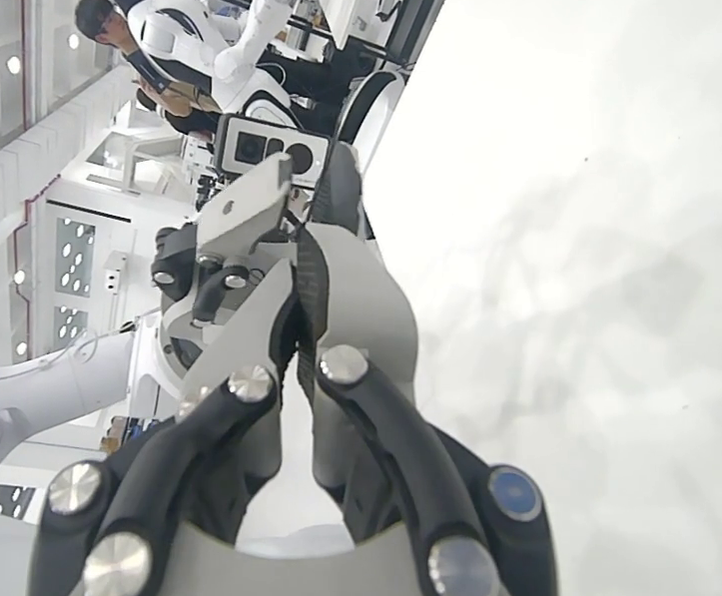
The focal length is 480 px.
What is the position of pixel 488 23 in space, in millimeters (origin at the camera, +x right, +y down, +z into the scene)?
(115, -247, 400)

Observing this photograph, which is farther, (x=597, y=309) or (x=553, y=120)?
(x=553, y=120)

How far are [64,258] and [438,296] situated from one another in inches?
229.14

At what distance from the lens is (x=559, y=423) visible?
0.835 ft

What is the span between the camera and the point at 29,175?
14.550 feet

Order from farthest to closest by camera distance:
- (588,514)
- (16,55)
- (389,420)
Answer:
1. (16,55)
2. (588,514)
3. (389,420)

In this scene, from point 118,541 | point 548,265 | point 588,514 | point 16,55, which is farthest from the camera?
point 16,55

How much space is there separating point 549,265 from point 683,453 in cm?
11.7

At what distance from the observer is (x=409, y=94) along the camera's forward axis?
0.531 m

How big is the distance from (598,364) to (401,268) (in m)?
0.240

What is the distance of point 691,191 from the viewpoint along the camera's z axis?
0.215 meters

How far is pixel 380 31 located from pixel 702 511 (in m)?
2.759

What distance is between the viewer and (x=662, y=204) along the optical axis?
0.226 m

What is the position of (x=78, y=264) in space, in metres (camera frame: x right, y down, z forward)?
(-3.374, -0.419, 5.007)

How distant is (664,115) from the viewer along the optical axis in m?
0.234

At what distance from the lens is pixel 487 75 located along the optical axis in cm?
38.4

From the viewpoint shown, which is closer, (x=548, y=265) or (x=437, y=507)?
(x=437, y=507)

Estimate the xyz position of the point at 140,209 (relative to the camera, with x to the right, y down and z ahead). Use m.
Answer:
(-2.618, -1.083, 5.058)

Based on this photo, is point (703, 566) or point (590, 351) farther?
point (590, 351)

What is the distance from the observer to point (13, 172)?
4.212m

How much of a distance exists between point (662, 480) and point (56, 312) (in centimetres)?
619.5

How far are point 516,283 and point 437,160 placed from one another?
0.596 feet

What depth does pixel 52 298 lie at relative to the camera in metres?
5.026
